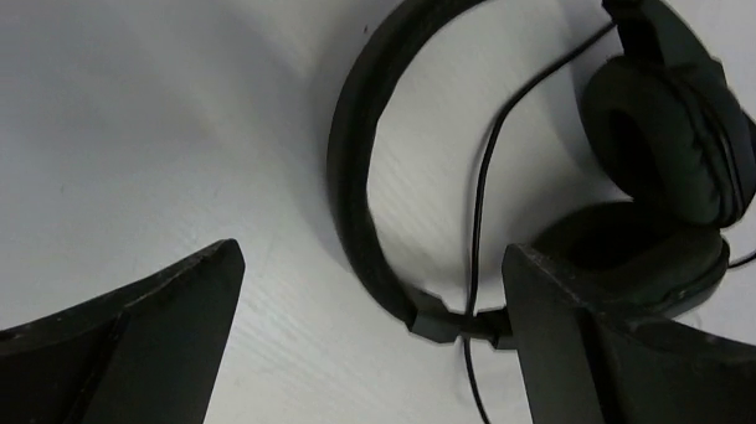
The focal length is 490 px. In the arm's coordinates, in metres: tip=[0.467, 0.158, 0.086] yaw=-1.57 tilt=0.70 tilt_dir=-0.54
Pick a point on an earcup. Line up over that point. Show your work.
Earcup: pixel (654, 262)
Spot straight below the gripper: (313, 194)
Error right in the image ≈ 0.133 m
Error up in the image ≈ -0.028 m
Image right, in the arm's axes = (cos(yaw), sin(yaw)) = (cos(-1.57), sin(-1.57)) = (0.001, -1.000)
Image up, in the arm's axes = (-sin(yaw), cos(yaw)) = (1.000, 0.001)
Move = error right × image right + error up × image up = 0.133 × (0.001, -1.000) + (-0.028) × (1.000, 0.001) = (-0.028, -0.133) m
New position = tip + move = (0.467, 0.158) + (-0.028, -0.133) = (0.439, 0.025) m
Length of the move = √((-0.028)² + (-0.133)²) = 0.136 m
Lined up before moving (within 0.02 m)? 0.136 ≥ 0.02, so no
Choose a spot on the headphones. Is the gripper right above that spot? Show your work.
Headphones: pixel (672, 134)
Spot straight below the gripper: (313, 194)
Error right in the image ≈ 0.133 m
Error up in the image ≈ 0.027 m
Image right, in the arm's axes = (cos(yaw), sin(yaw)) = (cos(-1.57), sin(-1.57)) = (0.001, -1.000)
Image up, in the arm's axes = (-sin(yaw), cos(yaw)) = (1.000, 0.001)
Move = error right × image right + error up × image up = 0.133 × (0.001, -1.000) + 0.027 × (1.000, 0.001) = (0.027, -0.133) m
New position = tip + move = (0.467, 0.158) + (0.027, -0.133) = (0.494, 0.025) m
Length of the move = √(0.027² + (-0.133)²) = 0.136 m
Lined up (within 0.02 m)? 0.136 ≥ 0.02, so no
